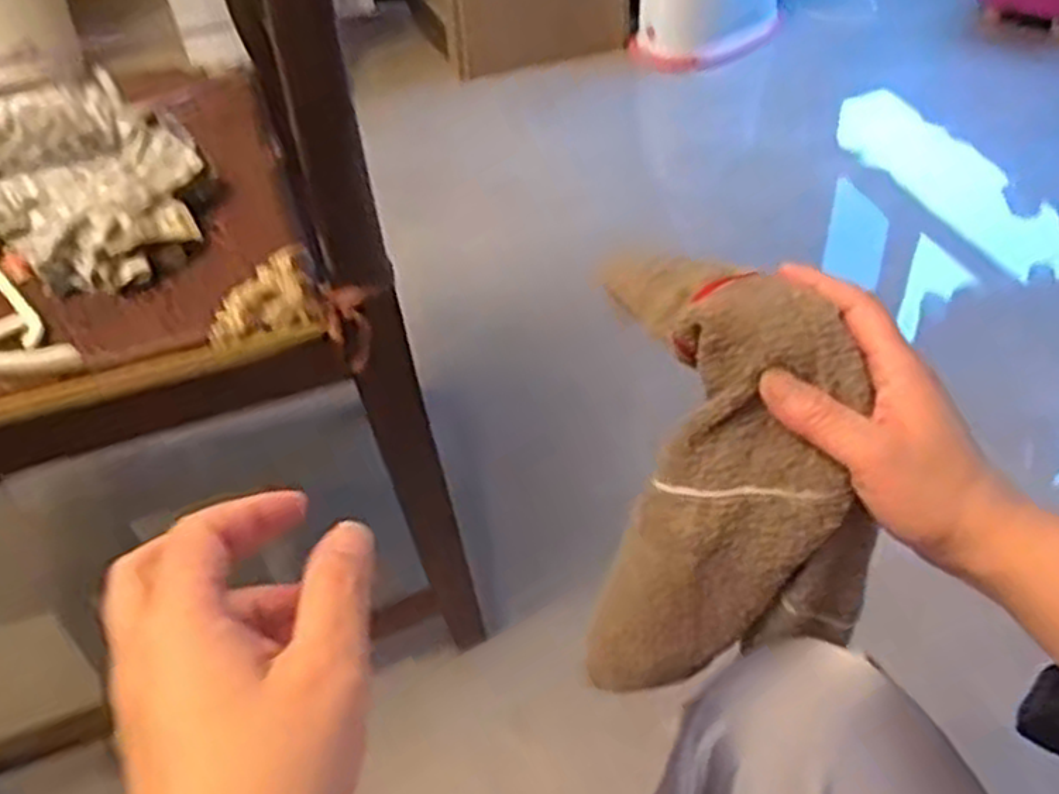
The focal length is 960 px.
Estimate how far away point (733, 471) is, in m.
0.423
